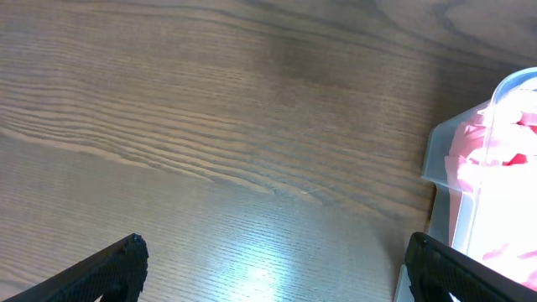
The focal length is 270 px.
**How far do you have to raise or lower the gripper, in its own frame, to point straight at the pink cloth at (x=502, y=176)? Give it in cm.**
down by 4.1 centimeters

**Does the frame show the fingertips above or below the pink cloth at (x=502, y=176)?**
below

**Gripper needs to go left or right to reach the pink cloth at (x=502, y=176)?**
right

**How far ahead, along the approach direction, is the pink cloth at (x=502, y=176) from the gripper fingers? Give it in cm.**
approximately 11.5 centimeters

